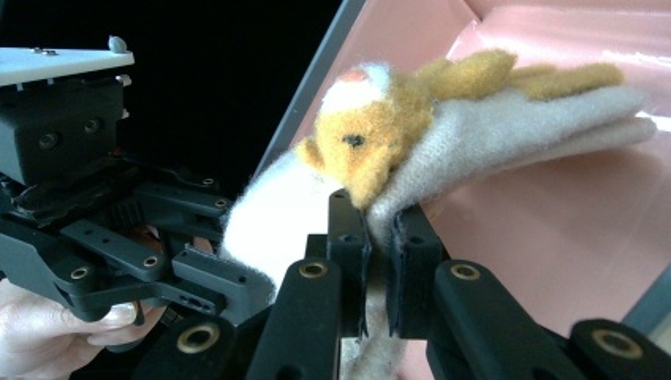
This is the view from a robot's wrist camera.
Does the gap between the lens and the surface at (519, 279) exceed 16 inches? no
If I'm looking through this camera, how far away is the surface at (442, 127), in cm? 9.6 centimetres
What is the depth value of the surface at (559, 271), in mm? 161 millimetres
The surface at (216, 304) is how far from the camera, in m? 0.127 metres
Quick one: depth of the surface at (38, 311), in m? 0.154 metres
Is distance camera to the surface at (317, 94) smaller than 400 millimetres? yes
